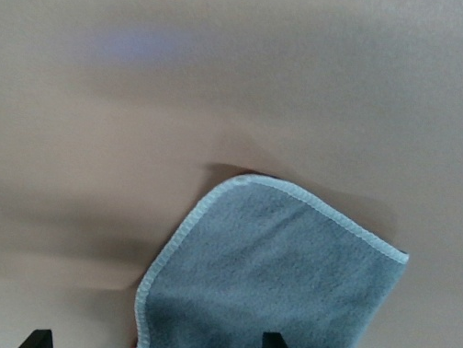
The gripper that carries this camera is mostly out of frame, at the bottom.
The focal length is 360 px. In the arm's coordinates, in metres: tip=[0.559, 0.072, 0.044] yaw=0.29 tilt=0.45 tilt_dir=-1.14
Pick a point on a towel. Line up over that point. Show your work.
Towel: at (262, 259)
Going straight down, the gripper lands at: (158, 271)
Offset right in the picture ≈ 0.060 m
Offset up in the picture ≈ 0.005 m
Picture right, in the arm's axes = (cos(yaw), sin(yaw)) = (cos(0.29), sin(0.29)) = (0.958, 0.286)
Picture up, in the arm's axes = (-sin(yaw), cos(yaw)) = (-0.286, 0.958)
Move = offset right * picture right + offset up * picture up = 0.060 * (0.958, 0.286) + 0.005 * (-0.286, 0.958) = (0.056, 0.022) m
New position = tip + move = (0.559, 0.072) + (0.056, 0.022) = (0.615, 0.094) m
Distance to move = sqrt(0.056^2 + 0.022^2) = 0.060 m
Lined up before moving (within 0.02 m)? 0.060 >= 0.02, so no
